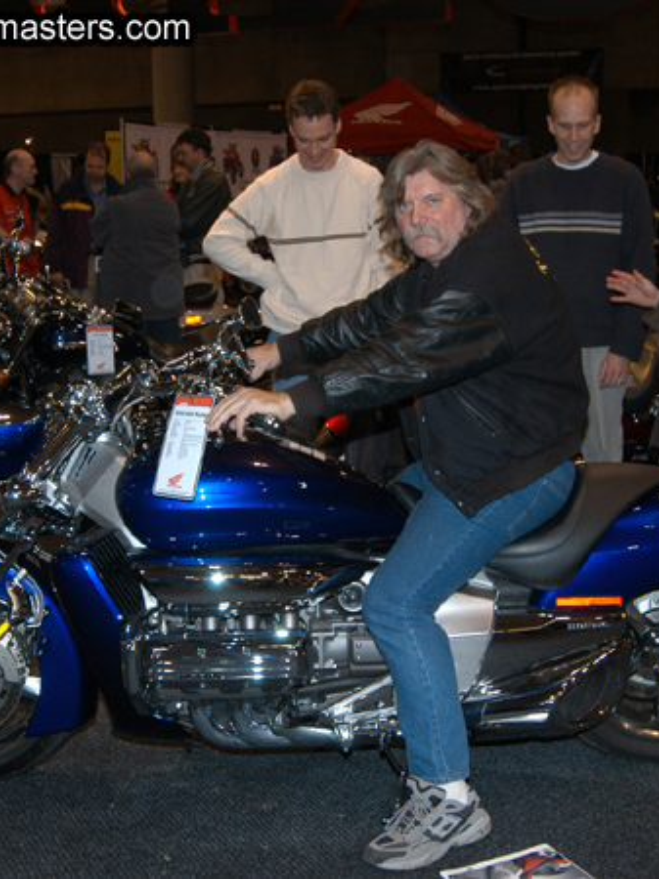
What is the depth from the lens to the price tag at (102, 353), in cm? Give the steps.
Edge pixels: (99, 324), (101, 375)
Real span across the view ~ 18.5 cm
Span in the image = sqrt((101 - 99)**2 + (375 - 324)**2) = 51 px
Focal length ~ 1320 px
Distance = focal length * real span / span in the image = 1320 * 18.5 / 51 = 478.8 cm
